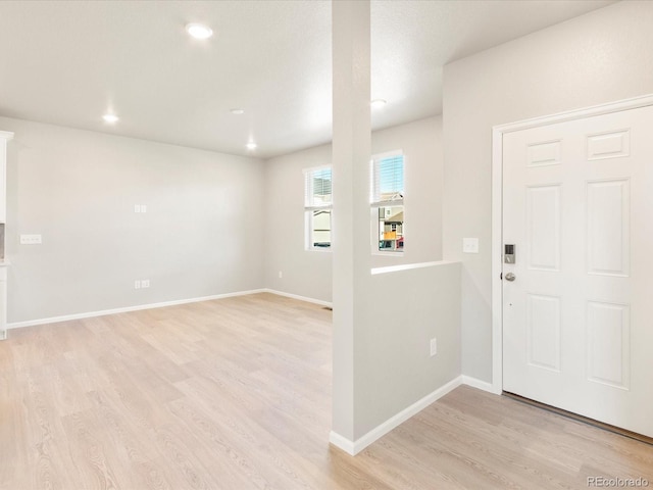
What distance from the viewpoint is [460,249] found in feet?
9.56

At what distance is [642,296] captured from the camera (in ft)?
6.90

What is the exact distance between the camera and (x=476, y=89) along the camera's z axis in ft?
9.16

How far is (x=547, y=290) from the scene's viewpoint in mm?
2475

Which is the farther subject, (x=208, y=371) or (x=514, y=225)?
(x=208, y=371)

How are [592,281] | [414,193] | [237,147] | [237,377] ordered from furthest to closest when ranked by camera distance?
1. [237,147]
2. [414,193]
3. [237,377]
4. [592,281]

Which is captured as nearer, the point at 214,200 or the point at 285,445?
the point at 285,445

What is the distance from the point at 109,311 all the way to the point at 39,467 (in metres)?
3.80

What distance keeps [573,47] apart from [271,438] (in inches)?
126

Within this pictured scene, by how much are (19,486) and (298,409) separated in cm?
153

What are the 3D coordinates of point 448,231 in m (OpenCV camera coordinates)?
(1.05, -0.12, 2.99)

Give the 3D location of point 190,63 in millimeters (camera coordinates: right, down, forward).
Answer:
(-1169, -1554, 2973)

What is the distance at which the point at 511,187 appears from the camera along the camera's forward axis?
8.59ft

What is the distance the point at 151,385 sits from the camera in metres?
2.86

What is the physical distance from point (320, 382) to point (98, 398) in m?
1.71

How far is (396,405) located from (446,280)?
102 cm

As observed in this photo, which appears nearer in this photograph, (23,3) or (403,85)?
(23,3)

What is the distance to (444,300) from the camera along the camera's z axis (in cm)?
271

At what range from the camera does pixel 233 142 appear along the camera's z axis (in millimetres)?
5652

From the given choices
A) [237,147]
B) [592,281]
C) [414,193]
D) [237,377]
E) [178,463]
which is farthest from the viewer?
[237,147]

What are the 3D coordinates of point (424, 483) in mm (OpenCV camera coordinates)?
(495, 1198, 1741)

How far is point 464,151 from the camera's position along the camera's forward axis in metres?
2.87

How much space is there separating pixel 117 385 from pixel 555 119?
3.89 metres
